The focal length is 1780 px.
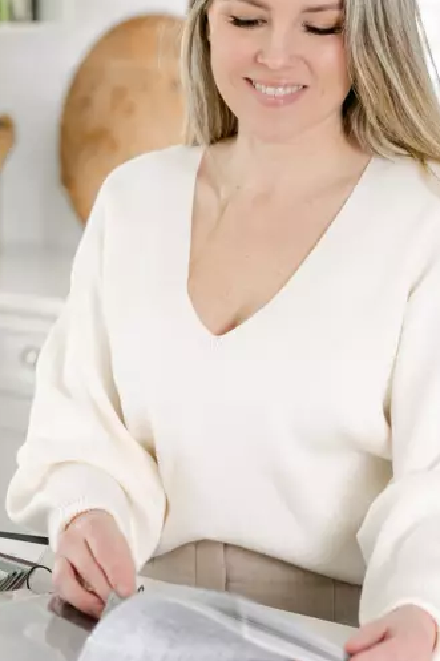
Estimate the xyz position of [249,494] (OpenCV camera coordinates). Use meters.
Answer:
(0.03, 0.16, 1.79)

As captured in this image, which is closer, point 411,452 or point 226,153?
point 411,452

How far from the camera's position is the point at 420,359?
171cm

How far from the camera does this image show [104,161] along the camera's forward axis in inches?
169

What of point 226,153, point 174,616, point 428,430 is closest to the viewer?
point 174,616

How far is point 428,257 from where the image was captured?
5.76 feet

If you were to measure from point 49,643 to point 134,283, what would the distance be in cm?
49

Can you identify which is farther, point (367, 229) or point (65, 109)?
point (65, 109)

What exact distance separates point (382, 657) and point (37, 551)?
55 cm

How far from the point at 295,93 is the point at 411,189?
15cm

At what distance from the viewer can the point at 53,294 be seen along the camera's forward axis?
3741 millimetres

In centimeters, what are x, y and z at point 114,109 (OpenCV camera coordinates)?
(-26, -54, 430)

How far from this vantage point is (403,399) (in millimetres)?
1715

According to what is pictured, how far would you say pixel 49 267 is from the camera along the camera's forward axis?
4.15 meters

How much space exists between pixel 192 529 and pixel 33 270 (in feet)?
7.69

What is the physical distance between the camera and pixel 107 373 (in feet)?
6.29

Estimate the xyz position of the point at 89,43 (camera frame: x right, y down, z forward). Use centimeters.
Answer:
(-32, -71, 438)

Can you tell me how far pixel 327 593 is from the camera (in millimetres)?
1813

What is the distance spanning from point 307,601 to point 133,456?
23 cm

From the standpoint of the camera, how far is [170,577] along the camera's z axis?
1.84m

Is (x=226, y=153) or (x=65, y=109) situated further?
(x=65, y=109)

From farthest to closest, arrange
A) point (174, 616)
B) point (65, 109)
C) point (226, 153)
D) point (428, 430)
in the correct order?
point (65, 109)
point (226, 153)
point (428, 430)
point (174, 616)

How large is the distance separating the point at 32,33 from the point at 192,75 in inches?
103
